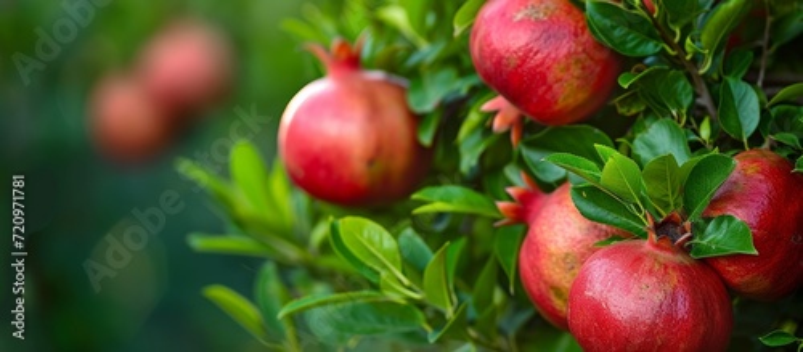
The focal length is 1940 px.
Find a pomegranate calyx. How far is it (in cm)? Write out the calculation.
Pixel: (505, 118)
Edges: (492, 100), (521, 139)
Apparent span = √((521 - 492)² + (139 - 100)²) = 49 px
Real span ≈ 2.5 cm
Distance from the camera = focal length × real span / apparent span = 1940 × 2.5 / 49 = 99.0 cm
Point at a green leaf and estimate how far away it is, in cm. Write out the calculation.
Pixel: (363, 320)
Edges: (307, 323), (424, 317)
Apparent span = √((424 - 307)² + (323 - 317)²) = 117 px
Real span ≈ 6.3 cm
Distance from the camera = focal length × real span / apparent span = 1940 × 6.3 / 117 = 104.5 cm
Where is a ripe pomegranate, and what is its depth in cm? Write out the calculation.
Pixel: (352, 134)
Edges: (312, 45), (383, 203)
Apparent span = √((383 - 312)² + (203 - 45)²) = 173 px
Real span ≈ 9.9 cm
Distance from the camera = focal length × real span / apparent span = 1940 × 9.9 / 173 = 111.0 cm
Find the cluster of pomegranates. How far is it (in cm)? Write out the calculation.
Pixel: (159, 90)
Edges: (98, 148), (222, 36)
Apparent span = √((222 - 98)² + (148 - 36)²) = 167 px
Real span ≈ 15.9 cm
Distance from the camera = focal length × real span / apparent span = 1940 × 15.9 / 167 = 184.7 cm
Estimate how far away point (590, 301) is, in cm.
87.5
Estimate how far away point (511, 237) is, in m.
1.000
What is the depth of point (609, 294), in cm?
87.0
